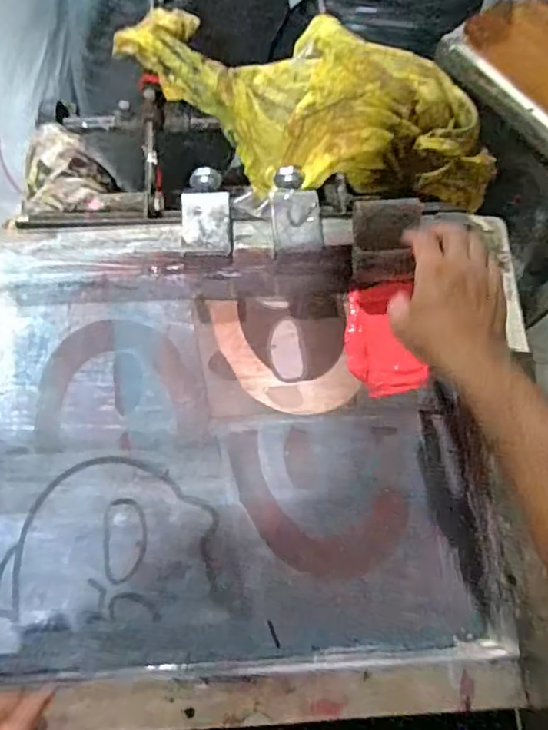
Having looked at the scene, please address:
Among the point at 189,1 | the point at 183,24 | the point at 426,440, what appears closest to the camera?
the point at 426,440

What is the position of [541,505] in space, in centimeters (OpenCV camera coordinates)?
(15.9, 8.3, 35.1)

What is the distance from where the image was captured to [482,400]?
406 mm

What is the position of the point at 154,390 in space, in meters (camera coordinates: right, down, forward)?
(-0.127, 0.027, 0.614)

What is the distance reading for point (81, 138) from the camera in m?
0.713

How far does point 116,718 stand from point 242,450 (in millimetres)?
247

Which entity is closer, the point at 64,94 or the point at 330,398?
the point at 330,398

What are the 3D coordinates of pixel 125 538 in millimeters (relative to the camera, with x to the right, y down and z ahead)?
(-142, 166, 559)

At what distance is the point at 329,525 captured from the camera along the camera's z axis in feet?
1.860

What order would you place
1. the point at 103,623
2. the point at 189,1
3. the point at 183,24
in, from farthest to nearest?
the point at 189,1
the point at 183,24
the point at 103,623

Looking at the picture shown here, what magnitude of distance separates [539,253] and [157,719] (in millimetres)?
1359

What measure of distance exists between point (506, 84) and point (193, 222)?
2.255 feet

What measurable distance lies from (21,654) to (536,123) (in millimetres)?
1042

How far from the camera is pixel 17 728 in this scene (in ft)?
1.334

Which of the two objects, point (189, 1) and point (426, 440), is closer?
point (426, 440)

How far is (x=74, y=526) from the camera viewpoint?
1.832ft

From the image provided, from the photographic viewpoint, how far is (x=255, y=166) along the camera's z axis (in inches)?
28.91

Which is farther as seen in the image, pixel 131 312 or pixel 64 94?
pixel 64 94

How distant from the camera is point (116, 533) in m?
0.559

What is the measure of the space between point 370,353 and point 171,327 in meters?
0.219

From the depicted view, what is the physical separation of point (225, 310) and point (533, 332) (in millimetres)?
1110

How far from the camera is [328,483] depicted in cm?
57.9

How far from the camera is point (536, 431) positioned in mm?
371
